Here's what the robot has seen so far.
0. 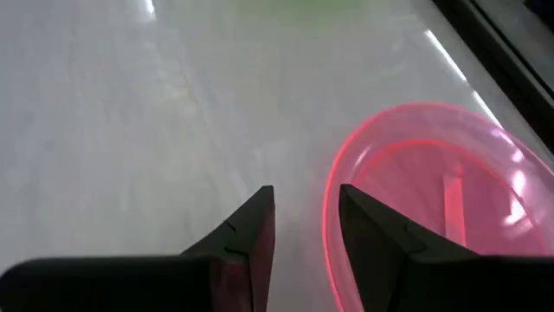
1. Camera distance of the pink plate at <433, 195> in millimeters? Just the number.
167
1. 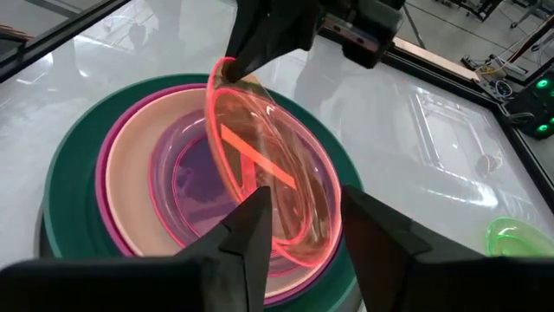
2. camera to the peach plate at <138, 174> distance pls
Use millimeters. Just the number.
197
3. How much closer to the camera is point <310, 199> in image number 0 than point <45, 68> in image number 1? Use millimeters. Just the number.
140
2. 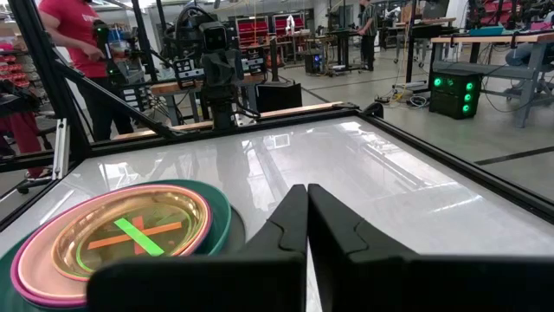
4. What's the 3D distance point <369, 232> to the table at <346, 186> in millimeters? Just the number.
386
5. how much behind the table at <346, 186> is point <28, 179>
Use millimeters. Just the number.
179
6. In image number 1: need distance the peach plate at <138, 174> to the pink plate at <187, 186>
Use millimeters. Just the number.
35
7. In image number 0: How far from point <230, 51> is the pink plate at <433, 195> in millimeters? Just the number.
153
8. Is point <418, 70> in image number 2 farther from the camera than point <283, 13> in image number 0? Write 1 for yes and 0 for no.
1
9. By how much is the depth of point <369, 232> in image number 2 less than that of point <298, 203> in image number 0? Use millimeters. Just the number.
77
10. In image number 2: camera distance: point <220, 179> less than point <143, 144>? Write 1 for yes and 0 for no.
1
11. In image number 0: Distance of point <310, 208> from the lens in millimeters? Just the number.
145
